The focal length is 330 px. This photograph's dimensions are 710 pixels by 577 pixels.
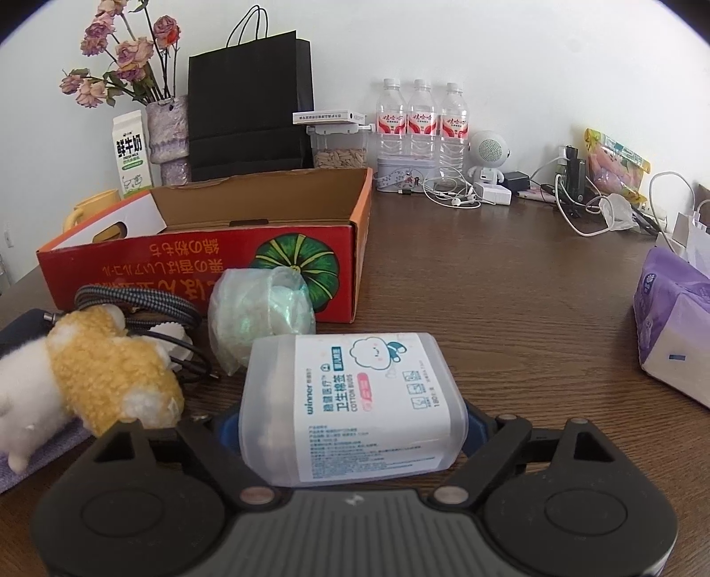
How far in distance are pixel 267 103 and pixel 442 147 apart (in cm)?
34.5

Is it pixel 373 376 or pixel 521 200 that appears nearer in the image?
pixel 373 376

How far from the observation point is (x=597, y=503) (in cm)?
4.3

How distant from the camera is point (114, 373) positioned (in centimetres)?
11.2

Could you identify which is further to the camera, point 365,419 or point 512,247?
point 512,247

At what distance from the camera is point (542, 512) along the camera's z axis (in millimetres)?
46

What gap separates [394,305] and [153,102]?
27.07 inches

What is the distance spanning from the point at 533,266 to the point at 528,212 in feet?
0.80

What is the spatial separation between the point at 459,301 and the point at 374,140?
18.02 inches

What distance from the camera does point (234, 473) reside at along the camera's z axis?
0.204ft

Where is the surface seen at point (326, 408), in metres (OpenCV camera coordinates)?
(-0.009, 0.028, 0.102)

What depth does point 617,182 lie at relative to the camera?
20.57 inches

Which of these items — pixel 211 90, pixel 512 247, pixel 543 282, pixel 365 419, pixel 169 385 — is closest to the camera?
pixel 365 419

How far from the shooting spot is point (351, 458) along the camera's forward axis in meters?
0.10

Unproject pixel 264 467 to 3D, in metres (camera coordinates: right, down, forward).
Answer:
(-0.029, 0.046, 0.094)

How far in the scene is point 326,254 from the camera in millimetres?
192

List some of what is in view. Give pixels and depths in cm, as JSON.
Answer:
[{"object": "cotton-bud box", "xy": [355, 409], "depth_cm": 10.3}]

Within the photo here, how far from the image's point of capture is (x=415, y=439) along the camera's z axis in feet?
0.33
